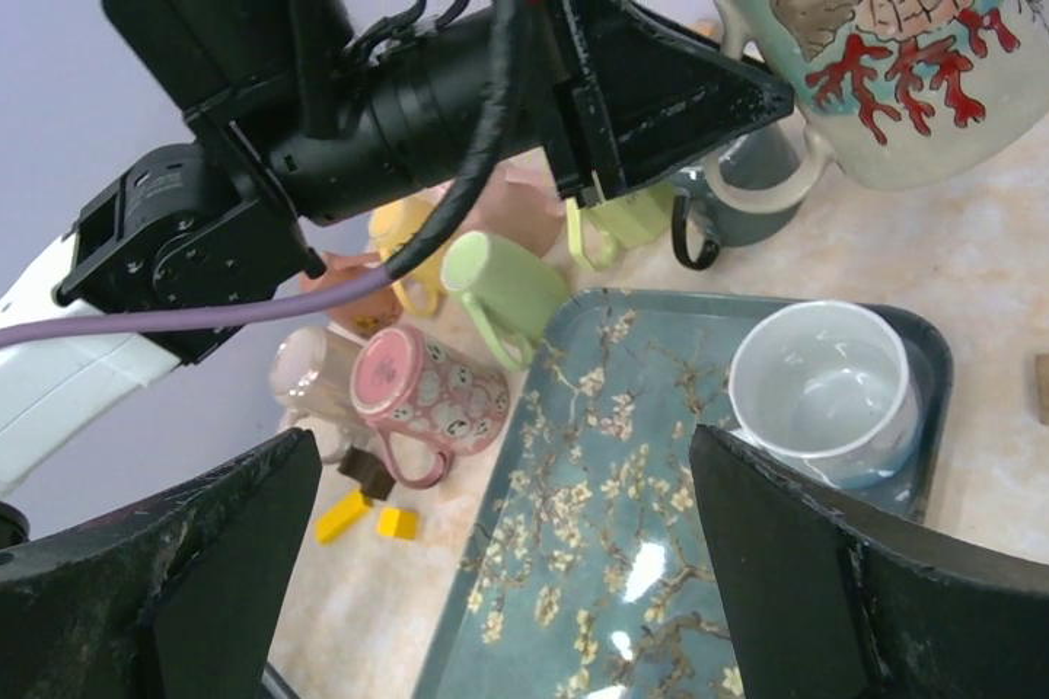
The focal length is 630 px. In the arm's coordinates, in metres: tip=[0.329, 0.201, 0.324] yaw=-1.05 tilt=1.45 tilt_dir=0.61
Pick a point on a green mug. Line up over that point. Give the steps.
Green mug: at (630, 219)
Where the gripper would land: (824, 617)
Gap right in the picture ≈ -0.070 m
Gap up in the picture ≈ 0.311 m
Picture right, in the arm's axes = (cos(yaw), sin(yaw)) = (cos(-1.05), sin(-1.05)) = (0.498, -0.867)
Picture up, in the arm's axes = (-sin(yaw), cos(yaw)) = (0.867, 0.498)
Move = gap right × picture right + gap up × picture up = -0.070 × (0.498, -0.867) + 0.311 × (0.867, 0.498) = (0.235, 0.216) m
New position = tip + move = (0.329, 0.201) + (0.235, 0.216) = (0.564, 0.417) m
Length of the move = √(0.235² + 0.216²) = 0.319 m
Lined up to begin with (within 0.02 m)? 0.319 ≥ 0.02, so no
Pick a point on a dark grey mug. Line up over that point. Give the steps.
Dark grey mug: at (758, 160)
Where the gripper would land: (824, 617)
Gap right in the picture ≈ 0.043 m (measured parallel to the ground, though from here the point appears left of the landing spot)
Gap up in the picture ≈ 0.267 m
Picture right, in the arm's axes = (cos(yaw), sin(yaw)) = (cos(-1.05), sin(-1.05)) = (0.498, -0.867)
Picture up, in the arm's axes = (-sin(yaw), cos(yaw)) = (0.867, 0.498)
Move = gap right × picture right + gap up × picture up = 0.043 × (0.498, -0.867) + 0.267 × (0.867, 0.498) = (0.253, 0.096) m
New position = tip + move = (0.329, 0.201) + (0.253, 0.096) = (0.582, 0.297) m
Length of the move = √(0.253² + 0.096²) = 0.271 m
Lined up to begin with (within 0.02 m)? 0.271 ≥ 0.02, so no
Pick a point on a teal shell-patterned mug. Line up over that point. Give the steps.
Teal shell-patterned mug: at (930, 79)
Where the gripper would land: (824, 617)
Gap right in the picture ≈ 0.122 m
Gap up in the picture ≈ 0.144 m
Picture right, in the arm's axes = (cos(yaw), sin(yaw)) = (cos(-1.05), sin(-1.05)) = (0.498, -0.867)
Picture up, in the arm's axes = (-sin(yaw), cos(yaw)) = (0.867, 0.498)
Move = gap right × picture right + gap up × picture up = 0.122 × (0.498, -0.867) + 0.144 × (0.867, 0.498) = (0.186, -0.034) m
New position = tip + move = (0.329, 0.201) + (0.186, -0.034) = (0.515, 0.167) m
Length of the move = √(0.186² + (-0.034)²) = 0.189 m
Lined up to begin with (within 0.02 m)? 0.189 ≥ 0.02, so no
